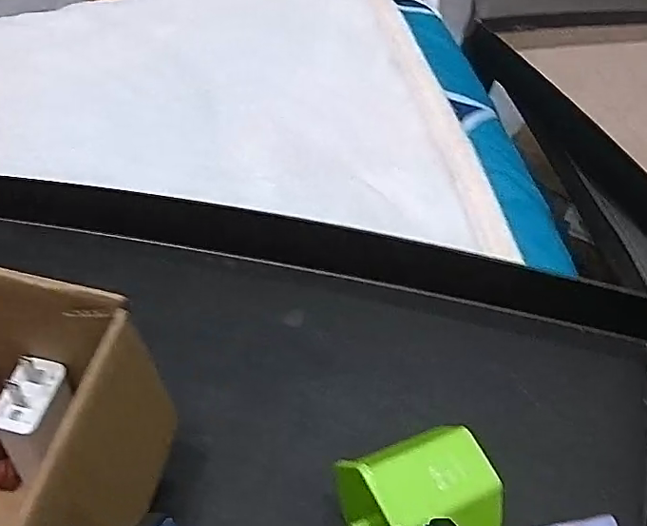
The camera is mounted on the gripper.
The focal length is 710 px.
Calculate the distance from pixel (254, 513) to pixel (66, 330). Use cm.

approx. 11.3 cm

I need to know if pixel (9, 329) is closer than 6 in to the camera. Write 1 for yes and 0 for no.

0

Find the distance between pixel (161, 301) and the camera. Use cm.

approx. 36.2 cm

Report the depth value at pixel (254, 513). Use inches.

approx. 11.4 in

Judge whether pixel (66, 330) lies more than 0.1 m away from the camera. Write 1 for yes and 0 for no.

1

